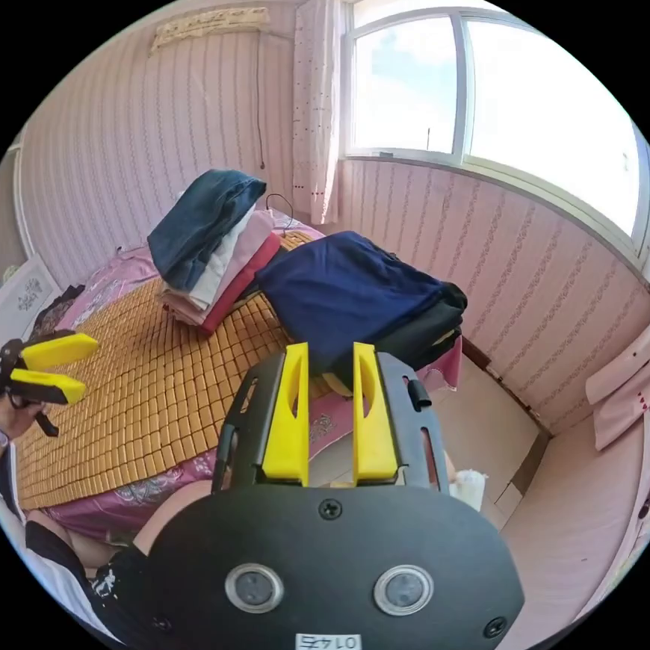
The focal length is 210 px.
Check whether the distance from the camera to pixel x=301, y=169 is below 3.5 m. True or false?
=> True.
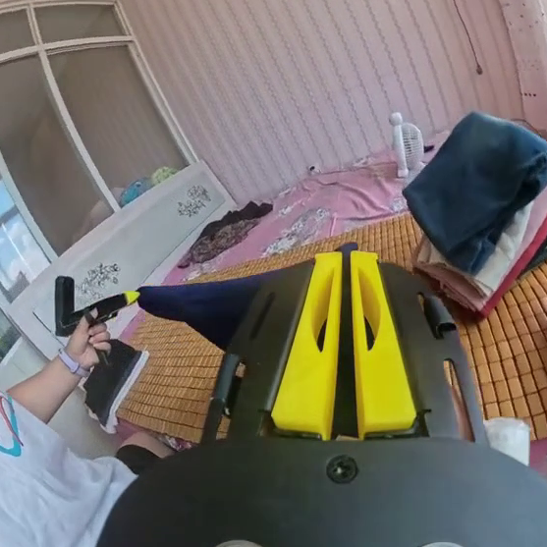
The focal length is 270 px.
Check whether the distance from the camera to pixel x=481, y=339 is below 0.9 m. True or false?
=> True.
